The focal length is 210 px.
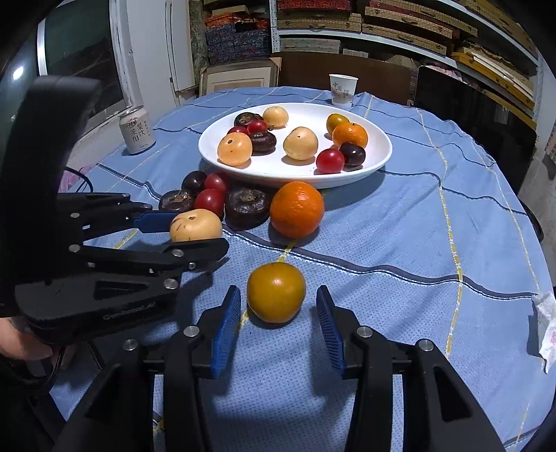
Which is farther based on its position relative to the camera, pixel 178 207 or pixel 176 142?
pixel 176 142

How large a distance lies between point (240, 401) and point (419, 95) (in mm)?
1407

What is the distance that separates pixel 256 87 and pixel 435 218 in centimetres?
70.7

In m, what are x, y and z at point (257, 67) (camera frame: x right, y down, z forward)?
(-0.145, -1.120, 1.086)

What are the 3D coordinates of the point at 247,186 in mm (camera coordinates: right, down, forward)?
(-31, -49, 203)

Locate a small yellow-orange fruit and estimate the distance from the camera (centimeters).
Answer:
[276, 292], 11.1 centimeters

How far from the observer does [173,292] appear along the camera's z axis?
3.38 inches

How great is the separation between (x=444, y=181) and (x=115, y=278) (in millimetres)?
363

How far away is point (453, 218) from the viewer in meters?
0.189

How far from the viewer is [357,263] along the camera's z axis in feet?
0.527

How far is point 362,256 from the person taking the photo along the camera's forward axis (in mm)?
164

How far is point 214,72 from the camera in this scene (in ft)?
3.879

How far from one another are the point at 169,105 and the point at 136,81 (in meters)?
0.349

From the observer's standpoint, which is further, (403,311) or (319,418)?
(403,311)

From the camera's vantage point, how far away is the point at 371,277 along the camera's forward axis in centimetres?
15.1

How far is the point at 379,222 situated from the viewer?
0.610 ft

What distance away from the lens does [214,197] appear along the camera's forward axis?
0.608 ft

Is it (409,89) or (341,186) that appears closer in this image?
(341,186)
